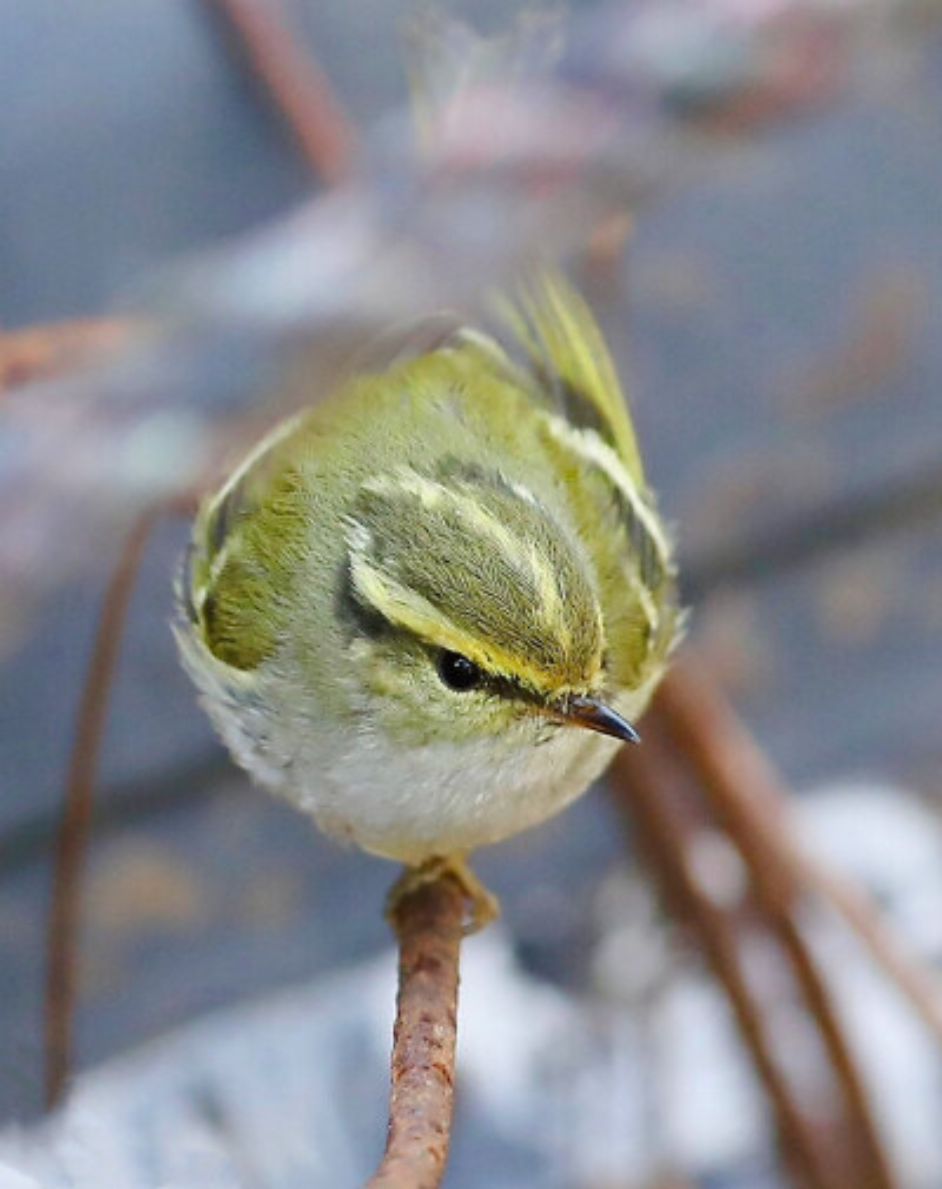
12 centimeters wide hole, the small yellow-green warbler pass or not
A) No
B) Yes
B)

How far off is the small yellow-green warbler from whoever took this picture?
A) 42 centimeters
B) 27 centimeters
B)

